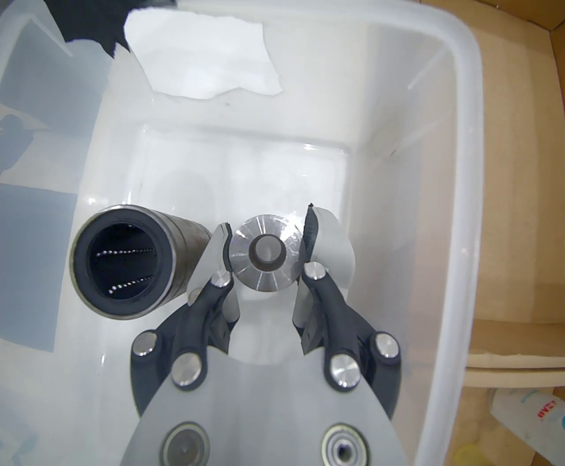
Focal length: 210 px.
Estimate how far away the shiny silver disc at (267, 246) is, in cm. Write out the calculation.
True span ≈ 3.9 cm
Edge pixels: (267, 215), (267, 291)
Span in pixels = 291 − 215 = 76 px
Depth = focal length × true span ÷ span in pixels = 210 × 3.9 ÷ 76 = 10.8 cm
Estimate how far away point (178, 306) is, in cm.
15.7
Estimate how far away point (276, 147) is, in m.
0.17
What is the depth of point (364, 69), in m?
0.10
